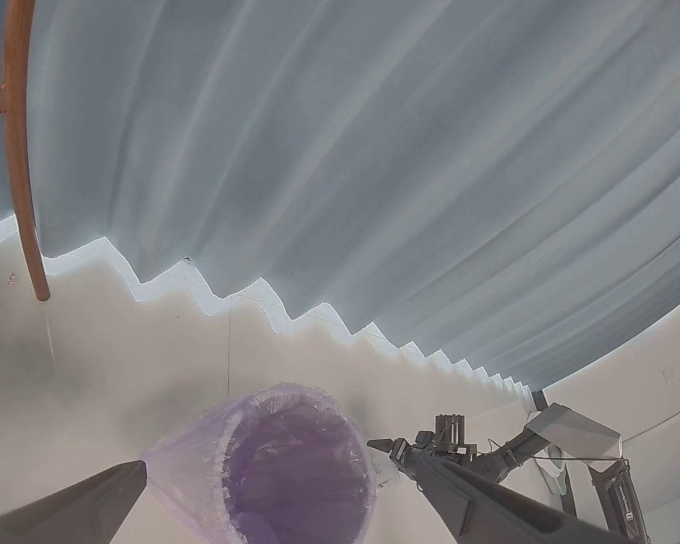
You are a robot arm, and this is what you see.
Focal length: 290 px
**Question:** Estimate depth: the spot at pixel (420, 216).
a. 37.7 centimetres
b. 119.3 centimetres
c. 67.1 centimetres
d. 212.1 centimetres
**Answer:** c

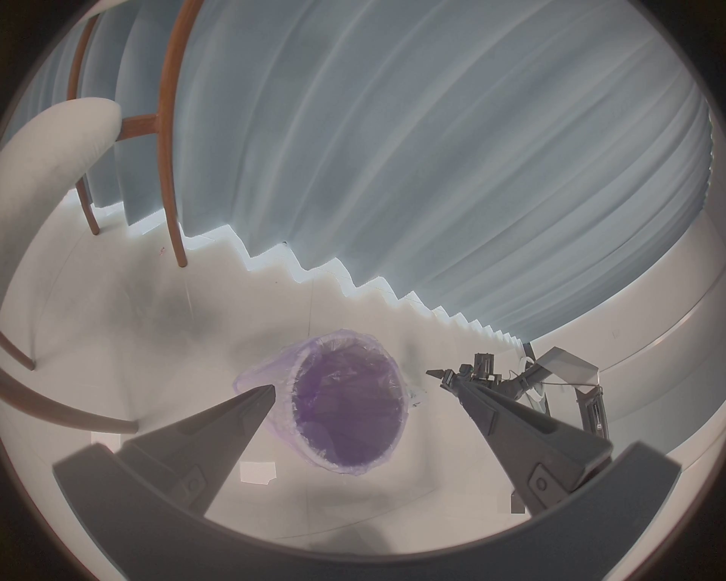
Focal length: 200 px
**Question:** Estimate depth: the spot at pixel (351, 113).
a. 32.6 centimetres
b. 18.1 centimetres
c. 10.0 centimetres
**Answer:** a

